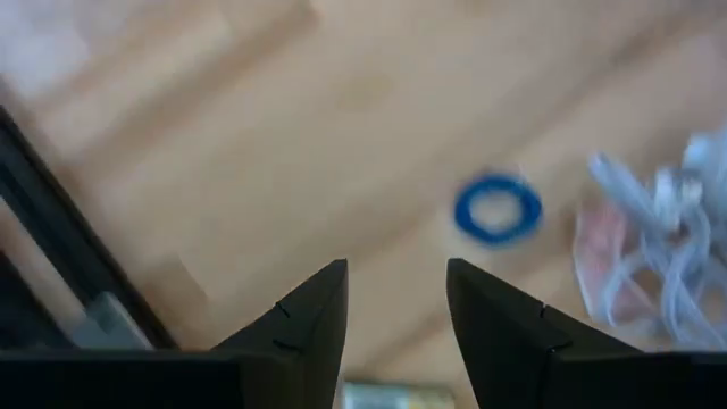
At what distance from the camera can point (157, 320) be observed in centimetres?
23.4

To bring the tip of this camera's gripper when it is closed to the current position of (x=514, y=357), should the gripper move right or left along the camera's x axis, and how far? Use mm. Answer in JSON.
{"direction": "right", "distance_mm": 18}

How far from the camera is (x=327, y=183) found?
0.242 metres

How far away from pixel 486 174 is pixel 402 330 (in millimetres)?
118

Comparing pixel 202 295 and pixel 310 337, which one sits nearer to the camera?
pixel 310 337

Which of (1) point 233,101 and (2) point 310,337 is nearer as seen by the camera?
(2) point 310,337

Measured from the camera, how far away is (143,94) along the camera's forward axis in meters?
0.237

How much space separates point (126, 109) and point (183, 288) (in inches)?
4.79

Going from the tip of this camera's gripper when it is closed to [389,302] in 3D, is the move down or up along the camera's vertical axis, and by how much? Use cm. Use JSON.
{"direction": "down", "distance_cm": 4.4}

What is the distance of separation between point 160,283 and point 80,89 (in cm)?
13.6

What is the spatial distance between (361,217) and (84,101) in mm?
195

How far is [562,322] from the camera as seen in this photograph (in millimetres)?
68

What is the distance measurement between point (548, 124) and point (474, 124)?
0.051m

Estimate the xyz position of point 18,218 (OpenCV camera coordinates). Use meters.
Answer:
(-0.211, 0.007, 0.221)

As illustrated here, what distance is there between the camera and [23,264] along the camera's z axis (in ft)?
0.725

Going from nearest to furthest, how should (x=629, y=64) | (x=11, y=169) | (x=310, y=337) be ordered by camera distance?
(x=310, y=337) → (x=11, y=169) → (x=629, y=64)

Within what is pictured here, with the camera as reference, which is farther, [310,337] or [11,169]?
[11,169]

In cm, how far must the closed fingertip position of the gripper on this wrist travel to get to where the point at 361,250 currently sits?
13.4

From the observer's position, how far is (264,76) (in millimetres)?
240

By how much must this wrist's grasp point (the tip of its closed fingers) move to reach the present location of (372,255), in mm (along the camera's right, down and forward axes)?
(-7, 12, 133)

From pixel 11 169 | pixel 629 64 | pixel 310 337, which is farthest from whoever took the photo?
pixel 629 64

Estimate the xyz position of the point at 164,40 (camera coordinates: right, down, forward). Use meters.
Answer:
(-0.132, -0.109, 0.238)

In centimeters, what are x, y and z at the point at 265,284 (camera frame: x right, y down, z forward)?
(-6.6, 5.0, 24.0)

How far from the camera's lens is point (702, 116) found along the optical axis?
25.3cm

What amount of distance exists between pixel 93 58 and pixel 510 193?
0.287 m

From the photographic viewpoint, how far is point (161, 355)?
0.115 ft

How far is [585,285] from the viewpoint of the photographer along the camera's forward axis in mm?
238
